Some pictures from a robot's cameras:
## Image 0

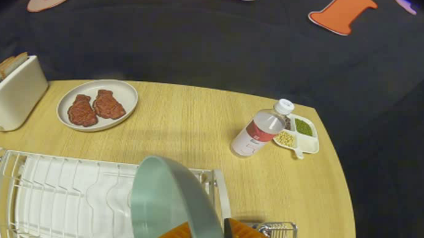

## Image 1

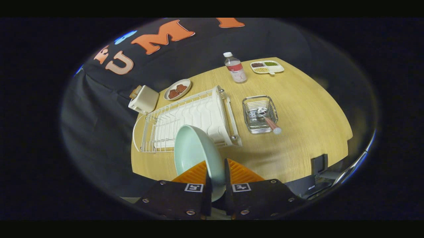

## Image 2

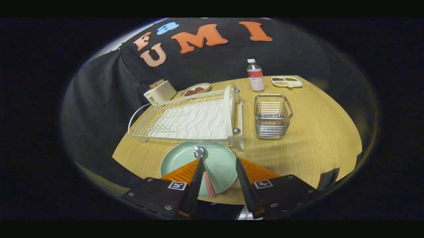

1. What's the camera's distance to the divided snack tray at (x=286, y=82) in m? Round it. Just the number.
0.40
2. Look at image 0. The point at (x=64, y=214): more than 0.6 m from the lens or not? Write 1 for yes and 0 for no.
0
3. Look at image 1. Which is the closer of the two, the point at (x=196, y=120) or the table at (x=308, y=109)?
table at (x=308, y=109)
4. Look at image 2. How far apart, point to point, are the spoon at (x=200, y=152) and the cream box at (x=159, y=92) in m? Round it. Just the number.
0.53
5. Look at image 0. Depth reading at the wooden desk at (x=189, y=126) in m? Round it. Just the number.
0.45
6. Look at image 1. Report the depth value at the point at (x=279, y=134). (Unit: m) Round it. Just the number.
0.28
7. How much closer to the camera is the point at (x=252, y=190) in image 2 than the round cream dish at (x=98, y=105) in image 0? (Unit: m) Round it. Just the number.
0.34
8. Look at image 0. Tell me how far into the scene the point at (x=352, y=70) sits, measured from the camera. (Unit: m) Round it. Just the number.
0.54
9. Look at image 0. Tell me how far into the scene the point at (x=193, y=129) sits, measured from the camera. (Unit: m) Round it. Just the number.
0.45
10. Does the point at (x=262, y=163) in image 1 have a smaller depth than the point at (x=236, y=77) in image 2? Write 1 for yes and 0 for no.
1
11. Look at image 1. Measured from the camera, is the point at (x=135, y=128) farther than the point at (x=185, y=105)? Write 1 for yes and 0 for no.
1
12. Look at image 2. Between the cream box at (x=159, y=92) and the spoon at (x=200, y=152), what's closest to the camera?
spoon
